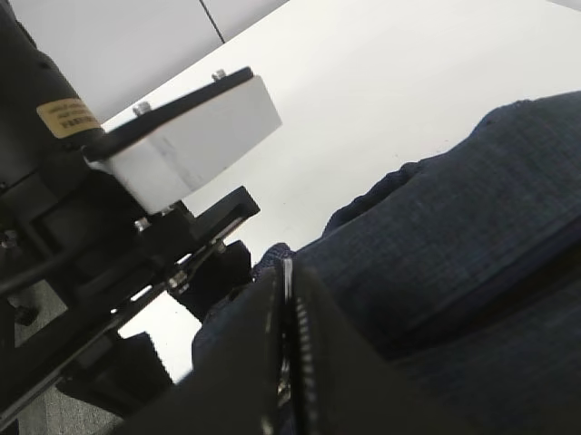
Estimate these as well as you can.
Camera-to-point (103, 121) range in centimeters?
Approximately 70.9 centimeters.
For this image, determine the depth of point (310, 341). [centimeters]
Approximately 8.1 centimeters.
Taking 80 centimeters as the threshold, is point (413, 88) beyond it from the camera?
No.
